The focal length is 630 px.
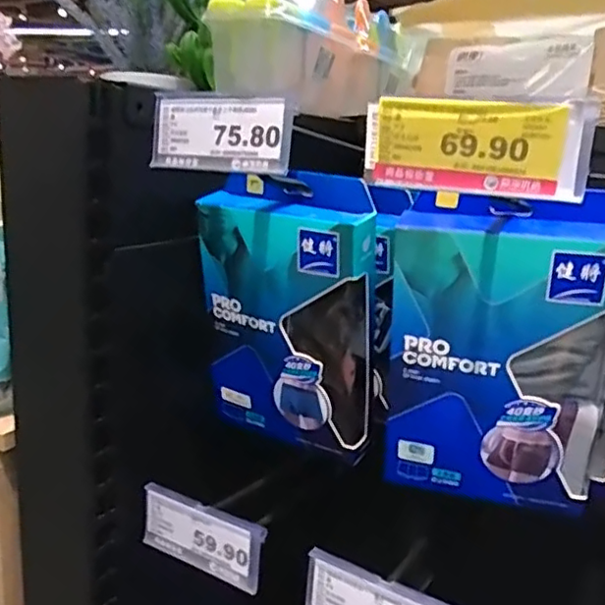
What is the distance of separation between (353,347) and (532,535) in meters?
0.352

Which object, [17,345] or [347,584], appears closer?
[347,584]

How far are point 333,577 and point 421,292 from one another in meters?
0.185

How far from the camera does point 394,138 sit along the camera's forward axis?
321mm

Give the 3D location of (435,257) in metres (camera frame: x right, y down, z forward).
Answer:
(0.080, -0.027, 0.378)

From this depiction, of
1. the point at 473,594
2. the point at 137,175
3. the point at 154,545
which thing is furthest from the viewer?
the point at 473,594

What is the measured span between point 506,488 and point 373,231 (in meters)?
0.195

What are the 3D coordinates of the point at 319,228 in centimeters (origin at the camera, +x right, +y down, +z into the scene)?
(1.1, -4.9, 41.3)

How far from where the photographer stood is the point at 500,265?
14.45 inches

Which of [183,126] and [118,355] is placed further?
[118,355]

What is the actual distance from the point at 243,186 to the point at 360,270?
12.2 centimetres

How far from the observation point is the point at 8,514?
486 mm

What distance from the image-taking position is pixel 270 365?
0.477 m

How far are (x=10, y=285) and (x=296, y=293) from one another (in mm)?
201

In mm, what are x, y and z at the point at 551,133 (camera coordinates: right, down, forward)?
(112, -76, 282)

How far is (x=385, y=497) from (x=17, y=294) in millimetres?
428

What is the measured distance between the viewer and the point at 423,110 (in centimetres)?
31.1

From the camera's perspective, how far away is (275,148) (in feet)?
1.151

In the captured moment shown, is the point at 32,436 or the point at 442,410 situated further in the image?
the point at 32,436

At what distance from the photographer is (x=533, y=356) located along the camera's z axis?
0.383 m

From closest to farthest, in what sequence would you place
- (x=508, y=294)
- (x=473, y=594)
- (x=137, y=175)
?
(x=508, y=294)
(x=137, y=175)
(x=473, y=594)

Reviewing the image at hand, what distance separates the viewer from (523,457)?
0.411 m

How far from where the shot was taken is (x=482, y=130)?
11.71 inches
